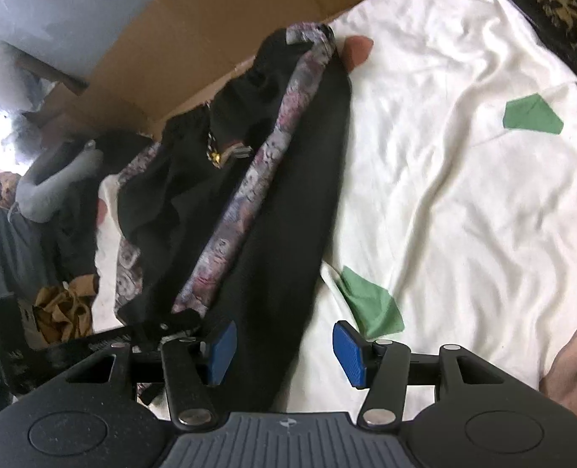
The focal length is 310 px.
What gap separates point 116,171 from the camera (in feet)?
2.078

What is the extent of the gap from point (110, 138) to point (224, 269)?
659 mm

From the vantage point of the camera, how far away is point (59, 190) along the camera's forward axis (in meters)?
0.567

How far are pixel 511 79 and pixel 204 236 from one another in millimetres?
340

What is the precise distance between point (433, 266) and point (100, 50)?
747 mm

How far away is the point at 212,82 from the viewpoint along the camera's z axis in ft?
1.964

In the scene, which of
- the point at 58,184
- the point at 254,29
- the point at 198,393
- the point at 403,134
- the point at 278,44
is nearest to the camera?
the point at 198,393

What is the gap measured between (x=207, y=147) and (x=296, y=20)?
27.3 cm

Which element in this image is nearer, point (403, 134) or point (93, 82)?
point (403, 134)

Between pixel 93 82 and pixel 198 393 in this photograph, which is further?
pixel 93 82

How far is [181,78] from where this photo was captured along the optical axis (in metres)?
0.588

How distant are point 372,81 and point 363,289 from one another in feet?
0.733

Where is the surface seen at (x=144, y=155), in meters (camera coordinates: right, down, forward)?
(-0.259, -0.145, 0.511)

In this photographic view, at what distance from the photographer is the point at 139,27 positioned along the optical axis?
17.87 inches

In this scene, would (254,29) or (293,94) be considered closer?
(293,94)

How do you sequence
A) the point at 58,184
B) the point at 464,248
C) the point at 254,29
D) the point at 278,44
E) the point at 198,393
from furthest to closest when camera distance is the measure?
the point at 58,184
the point at 254,29
the point at 278,44
the point at 464,248
the point at 198,393

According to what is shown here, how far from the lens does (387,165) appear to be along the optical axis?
10.36 inches

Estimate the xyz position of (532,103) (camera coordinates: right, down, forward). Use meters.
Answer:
(0.200, -0.112, 0.181)

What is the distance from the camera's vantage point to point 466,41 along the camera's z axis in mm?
240

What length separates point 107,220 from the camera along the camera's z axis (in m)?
0.559

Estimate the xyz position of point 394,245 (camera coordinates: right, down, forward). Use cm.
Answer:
(8.3, 0.8, 23.4)

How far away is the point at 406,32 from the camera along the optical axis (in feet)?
0.964

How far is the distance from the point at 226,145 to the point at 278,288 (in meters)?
0.180
